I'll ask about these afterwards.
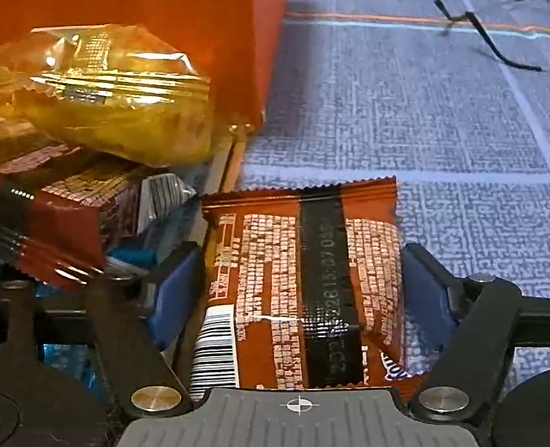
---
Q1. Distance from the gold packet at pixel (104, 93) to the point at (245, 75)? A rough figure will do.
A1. 10 cm

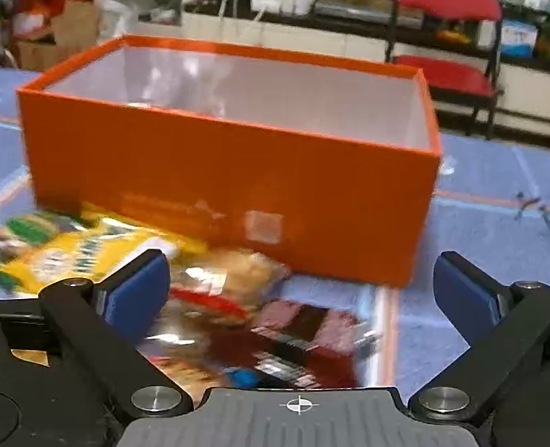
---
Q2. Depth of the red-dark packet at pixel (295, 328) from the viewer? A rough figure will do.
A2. 23 cm

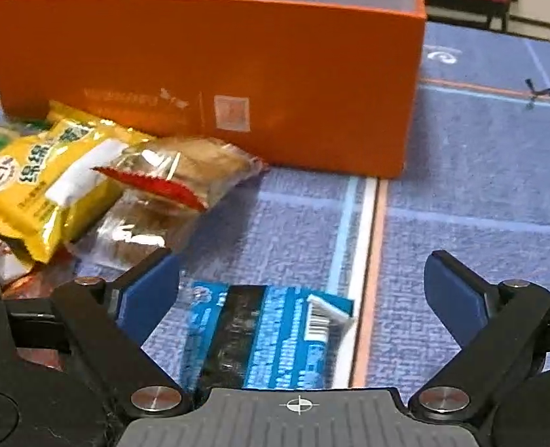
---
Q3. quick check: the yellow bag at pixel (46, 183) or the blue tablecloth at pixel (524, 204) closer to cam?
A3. The yellow bag

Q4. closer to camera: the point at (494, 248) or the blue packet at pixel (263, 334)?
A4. The blue packet at pixel (263, 334)

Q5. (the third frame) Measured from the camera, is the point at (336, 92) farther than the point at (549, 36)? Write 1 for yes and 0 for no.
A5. 0

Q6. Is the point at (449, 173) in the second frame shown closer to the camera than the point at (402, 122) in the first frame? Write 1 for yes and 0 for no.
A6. 0

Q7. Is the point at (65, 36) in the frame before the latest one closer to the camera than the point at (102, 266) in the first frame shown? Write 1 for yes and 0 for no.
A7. 0

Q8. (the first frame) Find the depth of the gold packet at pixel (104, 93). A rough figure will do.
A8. 11 cm

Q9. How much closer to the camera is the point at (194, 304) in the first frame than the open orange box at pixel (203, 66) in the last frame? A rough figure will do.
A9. 12 cm

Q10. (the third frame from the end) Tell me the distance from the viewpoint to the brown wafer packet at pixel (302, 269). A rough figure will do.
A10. 14 cm

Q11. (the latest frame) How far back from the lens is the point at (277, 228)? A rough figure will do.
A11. 26 cm

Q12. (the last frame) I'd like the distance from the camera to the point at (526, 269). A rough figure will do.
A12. 23 cm

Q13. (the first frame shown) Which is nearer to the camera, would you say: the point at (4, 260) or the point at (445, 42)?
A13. The point at (4, 260)

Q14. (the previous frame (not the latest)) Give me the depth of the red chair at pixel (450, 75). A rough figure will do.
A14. 119 cm

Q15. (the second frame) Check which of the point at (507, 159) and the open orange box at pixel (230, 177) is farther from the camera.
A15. The point at (507, 159)

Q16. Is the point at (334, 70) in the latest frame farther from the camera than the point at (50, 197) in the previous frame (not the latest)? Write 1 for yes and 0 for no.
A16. 0

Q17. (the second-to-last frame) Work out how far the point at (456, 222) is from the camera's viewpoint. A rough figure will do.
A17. 39 cm

